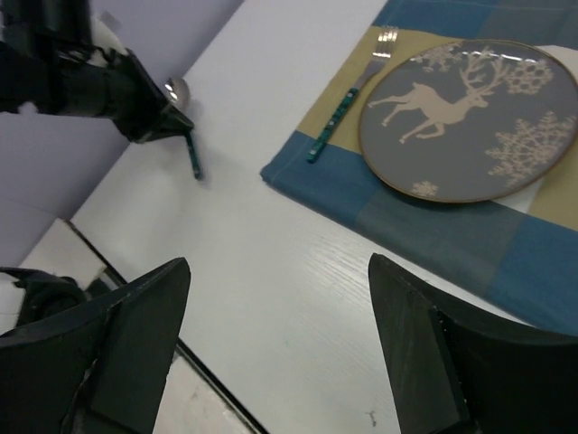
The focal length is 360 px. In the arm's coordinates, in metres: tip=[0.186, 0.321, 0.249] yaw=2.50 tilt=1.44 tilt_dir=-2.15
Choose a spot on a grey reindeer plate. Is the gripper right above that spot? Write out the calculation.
Grey reindeer plate: at (470, 117)
Spot straight below the gripper: (387, 358)
Error right in the image ≈ 0.127 m
Error up in the image ≈ 0.234 m
Image right, in the arm's axes = (cos(yaw), sin(yaw)) = (cos(2.50), sin(2.50)) = (-0.801, 0.598)
Image up, in the arm's axes = (-sin(yaw), cos(yaw)) = (-0.598, -0.801)
Move = error right × image right + error up × image up = 0.127 × (-0.801, 0.598) + 0.234 × (-0.598, -0.801) = (-0.242, -0.111) m
Goal = tip + move = (0.186, 0.321) + (-0.242, -0.111) = (-0.056, 0.210) m
Distance to move = √((-0.242)² + (-0.111)²) = 0.266 m
Lined up (within 0.02 m)? 0.266 ≥ 0.02, so no
